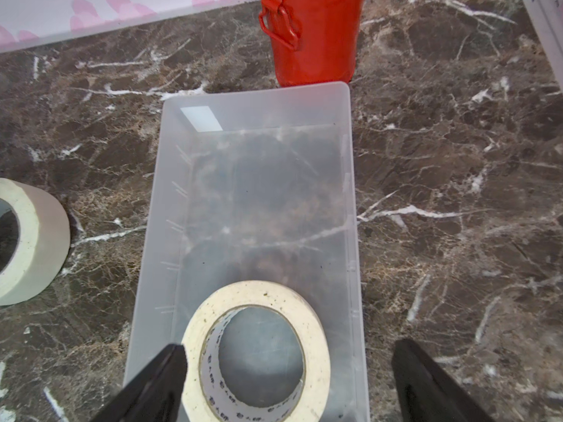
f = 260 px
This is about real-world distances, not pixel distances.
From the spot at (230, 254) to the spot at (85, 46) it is 35.7cm.
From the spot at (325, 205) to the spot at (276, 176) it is 5.8cm.
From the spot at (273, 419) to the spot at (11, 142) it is 43.4cm.
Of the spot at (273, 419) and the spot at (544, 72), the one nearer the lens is the spot at (273, 419).
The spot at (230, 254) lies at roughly 25.2cm from the camera.
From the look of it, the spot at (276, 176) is 26.8cm from the camera.
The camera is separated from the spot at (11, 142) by 33.1cm.
